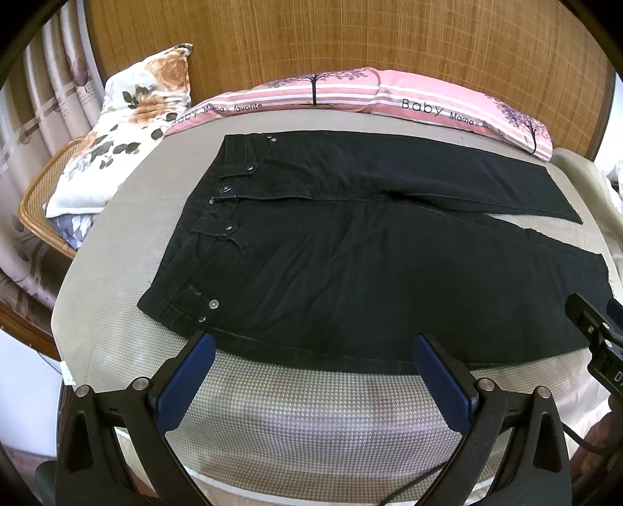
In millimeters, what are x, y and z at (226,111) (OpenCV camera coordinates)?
(-212, -370, 472)

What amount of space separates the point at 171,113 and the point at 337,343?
2.497 ft

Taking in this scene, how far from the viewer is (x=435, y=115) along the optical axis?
0.40 metres

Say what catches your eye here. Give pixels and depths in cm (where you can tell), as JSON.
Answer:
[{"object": "rattan chair", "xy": [35, 195]}, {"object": "grey houndstooth cover", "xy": [312, 420], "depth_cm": 15.4}, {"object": "pink striped pillow", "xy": [428, 101], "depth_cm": 38.4}, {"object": "floral pillow", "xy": [117, 129]}]

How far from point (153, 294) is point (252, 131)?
37.1 centimetres

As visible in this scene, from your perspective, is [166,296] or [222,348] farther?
[166,296]

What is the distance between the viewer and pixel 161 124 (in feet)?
1.66

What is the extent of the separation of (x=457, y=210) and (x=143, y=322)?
41.1cm

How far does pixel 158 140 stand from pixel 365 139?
53.1 cm

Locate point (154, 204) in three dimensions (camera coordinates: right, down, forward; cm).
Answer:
(-26.4, -9.7, 32.8)

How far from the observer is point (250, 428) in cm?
15.2

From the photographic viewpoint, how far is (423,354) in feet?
0.31

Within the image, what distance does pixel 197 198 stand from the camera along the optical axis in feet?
0.97

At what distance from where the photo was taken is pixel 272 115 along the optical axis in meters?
0.46

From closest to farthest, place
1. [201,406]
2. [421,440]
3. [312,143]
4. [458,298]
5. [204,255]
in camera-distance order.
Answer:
[421,440] < [201,406] < [458,298] < [204,255] < [312,143]

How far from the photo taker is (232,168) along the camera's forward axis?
1.054ft

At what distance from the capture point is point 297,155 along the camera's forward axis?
1.127 feet

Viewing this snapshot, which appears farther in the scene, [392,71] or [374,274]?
[392,71]
